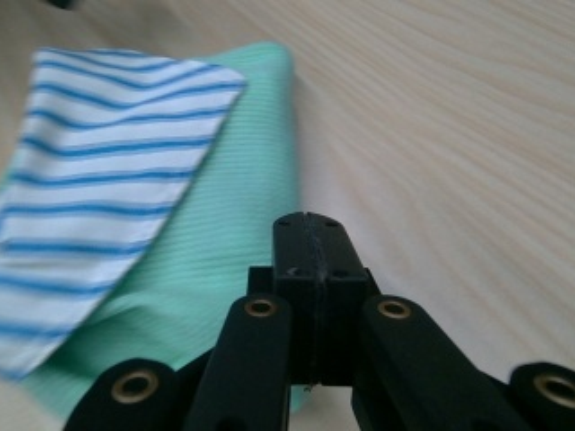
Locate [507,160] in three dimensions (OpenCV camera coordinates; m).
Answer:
(0.096, -0.024, 0.175)

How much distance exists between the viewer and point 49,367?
117 mm

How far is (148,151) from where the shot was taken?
15.2 centimetres

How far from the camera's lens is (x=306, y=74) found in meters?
0.21

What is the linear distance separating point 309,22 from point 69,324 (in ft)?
0.66

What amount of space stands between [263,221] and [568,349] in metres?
0.11

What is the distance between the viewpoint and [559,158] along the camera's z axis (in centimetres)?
17.4

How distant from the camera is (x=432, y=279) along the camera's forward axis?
14.9 cm

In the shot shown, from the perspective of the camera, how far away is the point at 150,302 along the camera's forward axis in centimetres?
11.9

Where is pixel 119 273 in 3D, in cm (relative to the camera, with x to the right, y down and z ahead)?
(-5.9, 2.1, 13.4)

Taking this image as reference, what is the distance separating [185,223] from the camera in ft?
0.46

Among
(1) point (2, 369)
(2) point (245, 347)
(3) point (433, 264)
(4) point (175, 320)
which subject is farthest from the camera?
(3) point (433, 264)

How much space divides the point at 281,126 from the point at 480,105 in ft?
0.33

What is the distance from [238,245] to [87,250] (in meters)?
0.06

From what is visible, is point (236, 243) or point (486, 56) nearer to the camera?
point (236, 243)

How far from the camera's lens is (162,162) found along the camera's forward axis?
14.9 cm

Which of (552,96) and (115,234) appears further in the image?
(552,96)

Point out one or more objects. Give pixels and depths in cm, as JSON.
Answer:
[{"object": "green cloth", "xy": [227, 223], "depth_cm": 13.0}, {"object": "striped cloth", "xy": [101, 169], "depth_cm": 14.9}]
